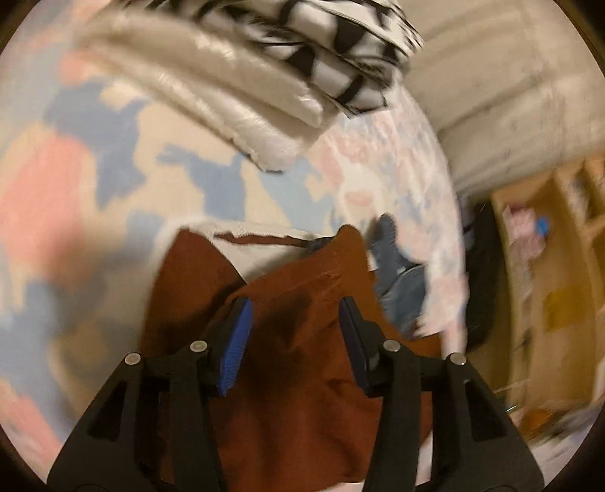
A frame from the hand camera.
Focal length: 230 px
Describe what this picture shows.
A black two-fingered gripper is held over a rust-brown cloth on a pastel-patterned sheet, with a stack of folded fabrics near the top and a blurry wooden box or open shelf on the right.

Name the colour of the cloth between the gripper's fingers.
The cloth is rust-brown.

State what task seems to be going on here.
The gripper seems to be handling laundry, probably to fold or pick up a piece of clothing.

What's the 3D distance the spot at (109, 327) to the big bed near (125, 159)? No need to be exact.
Approximately 116mm

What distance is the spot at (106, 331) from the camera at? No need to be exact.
Approximately 99mm

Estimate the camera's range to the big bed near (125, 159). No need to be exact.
Approximately 127mm

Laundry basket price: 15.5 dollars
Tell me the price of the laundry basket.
The laundry basket costs 15.5 dollars.

